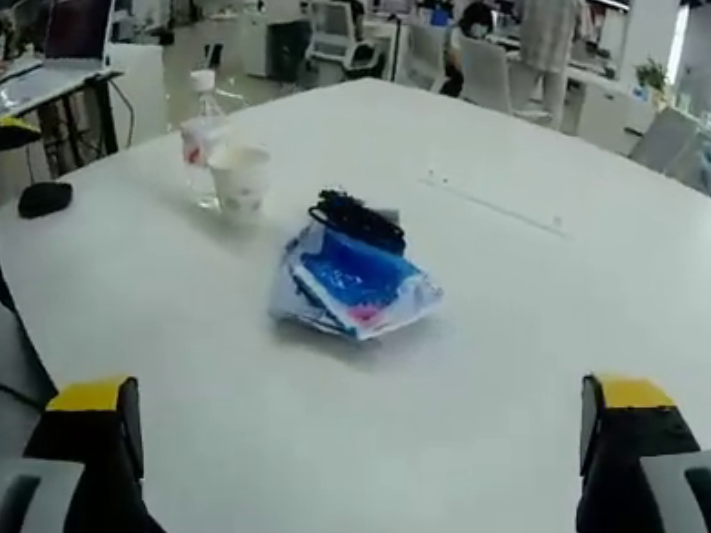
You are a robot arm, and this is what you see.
Operator: Teleop here, how wide is the white paper cup so I can set the jaws in centimetres? Roughly is fine.
Robot: Around 6 cm
Operator: what is distance of the white paper cup to the camera
Measure in centimetres. Roughly is fine.
Robot: Around 41 cm
